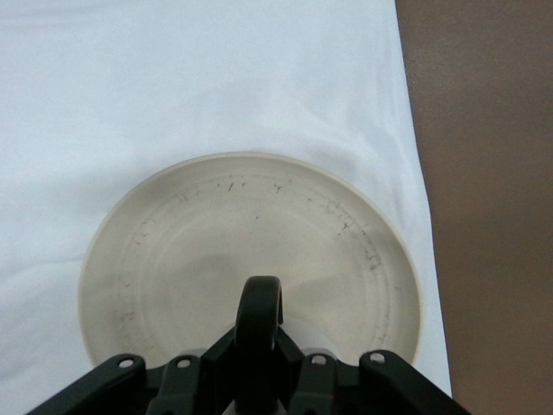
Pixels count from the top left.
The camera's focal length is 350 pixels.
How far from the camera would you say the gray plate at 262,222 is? 0.239 m
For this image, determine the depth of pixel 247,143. 0.232 m
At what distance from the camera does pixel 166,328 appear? 0.258 m
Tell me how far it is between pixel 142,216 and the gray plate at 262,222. 0.081 m
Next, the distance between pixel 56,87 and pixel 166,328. 0.183 m
